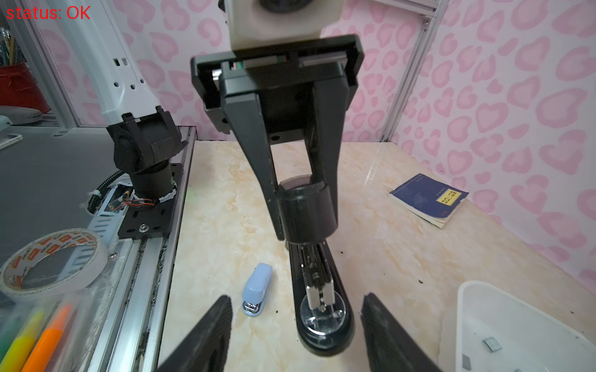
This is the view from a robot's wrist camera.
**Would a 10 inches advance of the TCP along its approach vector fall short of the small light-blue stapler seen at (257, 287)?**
nope

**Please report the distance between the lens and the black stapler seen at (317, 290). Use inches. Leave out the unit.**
4.5

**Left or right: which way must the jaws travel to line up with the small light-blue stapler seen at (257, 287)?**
left

